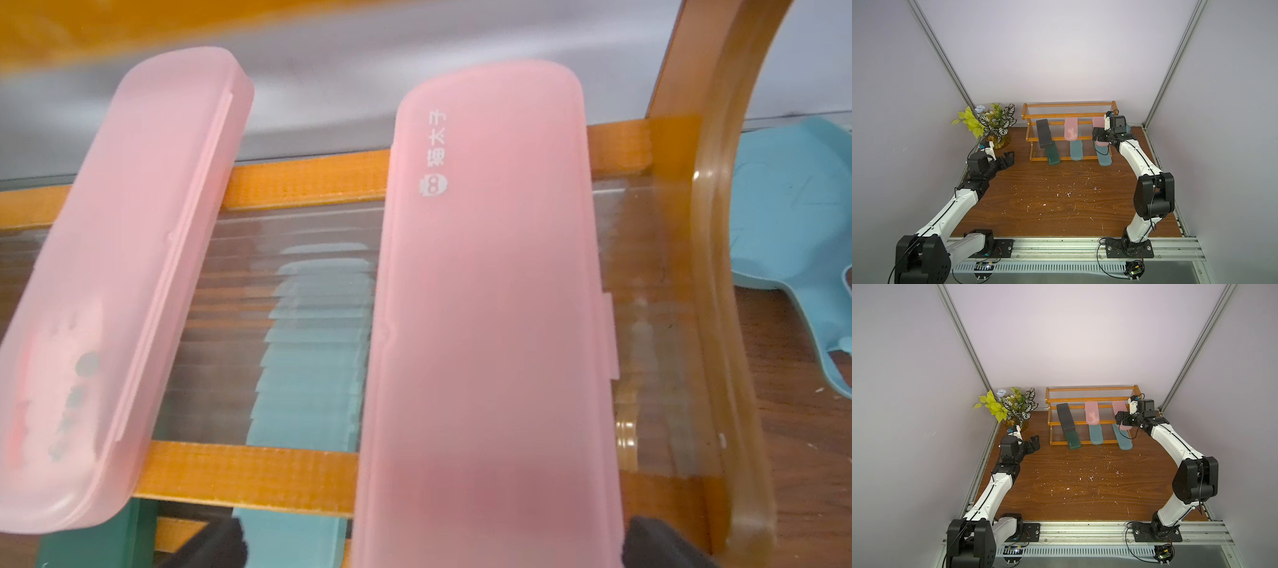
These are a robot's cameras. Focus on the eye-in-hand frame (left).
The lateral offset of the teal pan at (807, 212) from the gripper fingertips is 26.4 cm to the right.
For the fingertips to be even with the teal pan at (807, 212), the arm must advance 21.9 cm.
